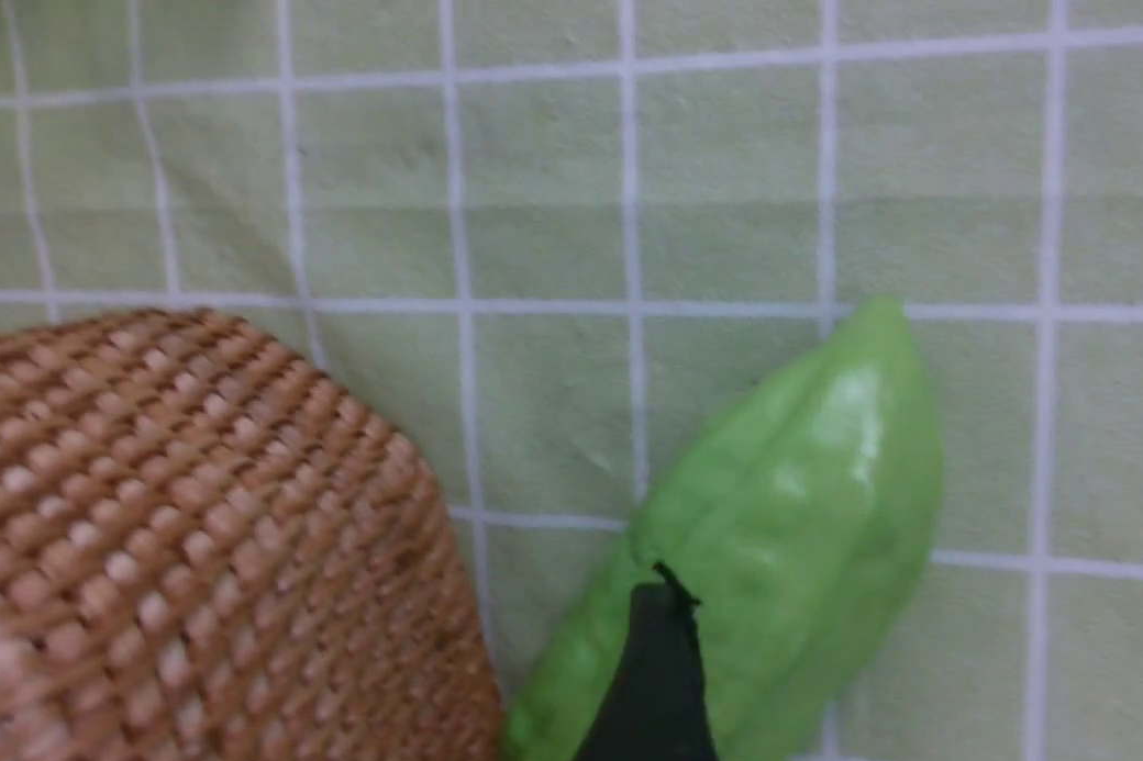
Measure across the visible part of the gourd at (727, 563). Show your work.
True size ≈ 4.9 cm
Edge pixels: (642, 504), (868, 662)
Apparent size = √((868 - 642)² + (662 - 504)²) = 276 px
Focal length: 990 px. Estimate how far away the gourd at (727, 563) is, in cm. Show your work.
Depth = focal length · true size / apparent size = 990 · 4.9 / 276 = 17.6 cm
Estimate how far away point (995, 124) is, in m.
0.180
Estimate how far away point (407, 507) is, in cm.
21.4
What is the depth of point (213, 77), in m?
0.232
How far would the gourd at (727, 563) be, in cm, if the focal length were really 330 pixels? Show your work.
Depth = focal length · true size / apparent size = 330 · 4.9 / 276 = 5.9 cm
